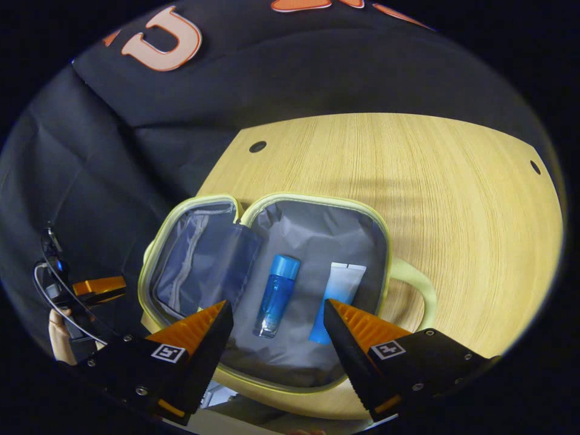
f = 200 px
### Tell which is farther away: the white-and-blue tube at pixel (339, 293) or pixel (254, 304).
Pixel (254, 304).

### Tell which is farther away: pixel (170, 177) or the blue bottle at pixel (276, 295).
Pixel (170, 177).

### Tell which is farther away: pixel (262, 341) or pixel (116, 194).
Pixel (116, 194).

